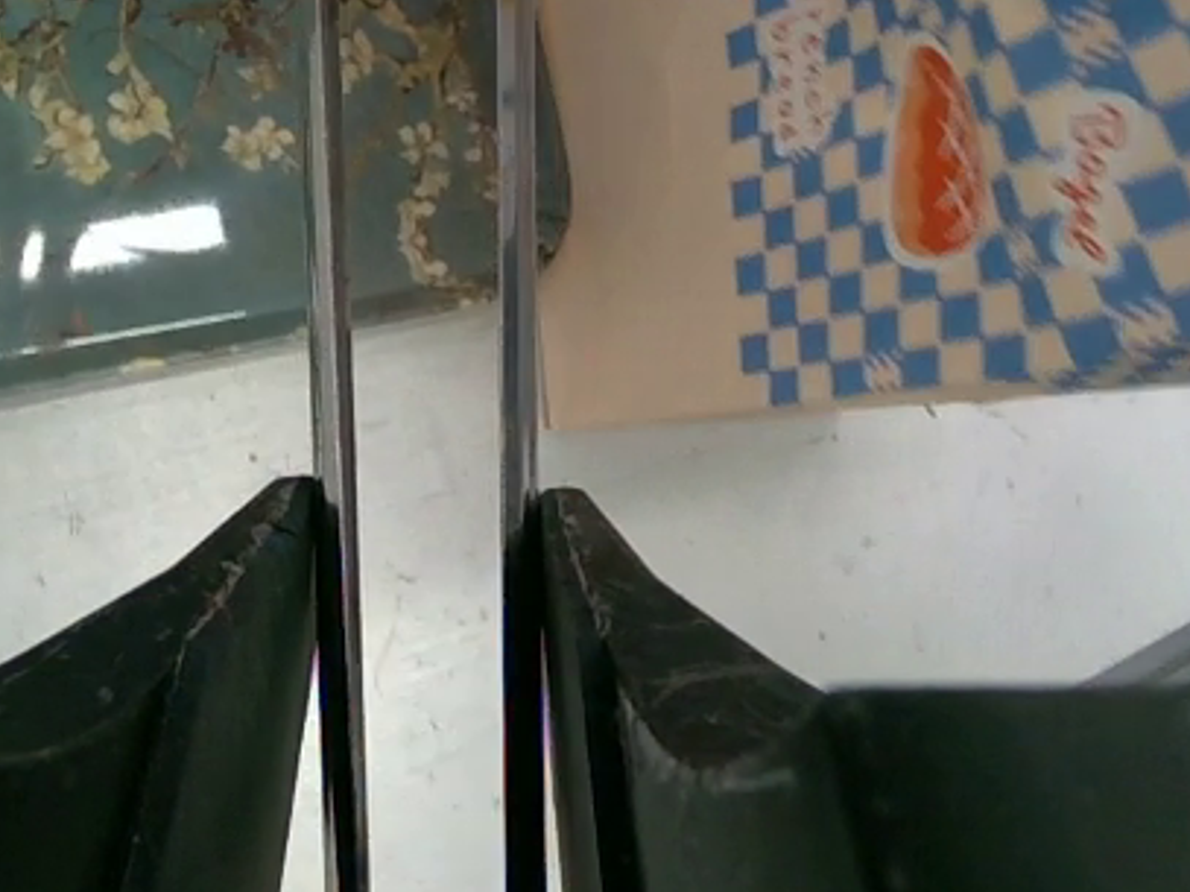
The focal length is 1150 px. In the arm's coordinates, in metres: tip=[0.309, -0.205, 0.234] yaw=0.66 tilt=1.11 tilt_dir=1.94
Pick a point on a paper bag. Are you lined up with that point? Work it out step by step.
Paper bag: pixel (980, 4)
Going straight down, the gripper lands at: (74, 530)
Gap right in the picture ~ 0.135 m
Gap up in the picture ~ 0.109 m
Picture right, in the arm's axes = (cos(yaw), sin(yaw)) = (cos(0.66), sin(0.66)) = (0.790, 0.613)
Picture up, in the arm's axes = (-sin(yaw), cos(yaw)) = (-0.613, 0.790)
Move = gap right * picture right + gap up * picture up = 0.135 * (0.790, 0.613) + 0.109 * (-0.613, 0.790) = (0.040, 0.169) m
New position = tip + move = (0.309, -0.205) + (0.040, 0.169) = (0.349, -0.036) m
Distance to move = sqrt(0.040**2 + 0.169**2) = 0.174 m
Lined up (within 0.02 m)? 0.174 >= 0.02, so no
